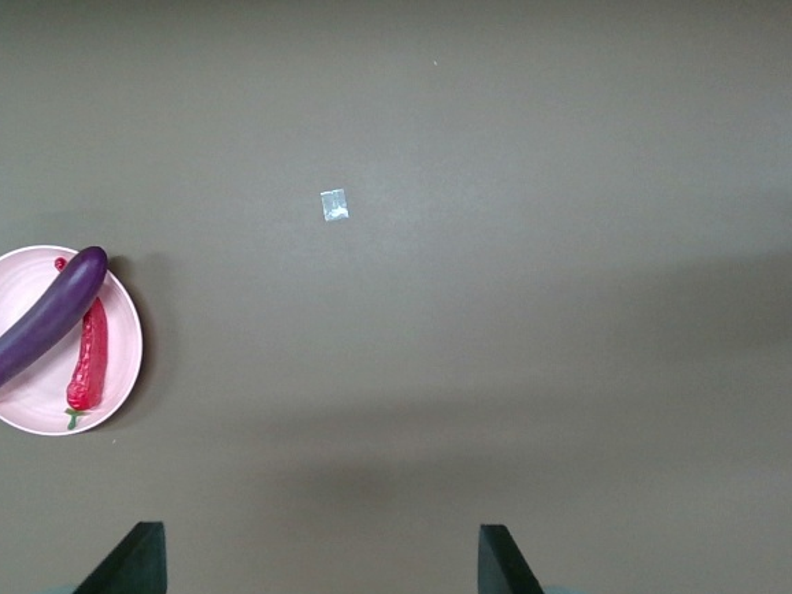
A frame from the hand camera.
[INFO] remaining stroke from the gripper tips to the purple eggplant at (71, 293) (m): 0.351
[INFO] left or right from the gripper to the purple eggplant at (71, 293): left
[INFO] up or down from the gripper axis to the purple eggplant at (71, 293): up
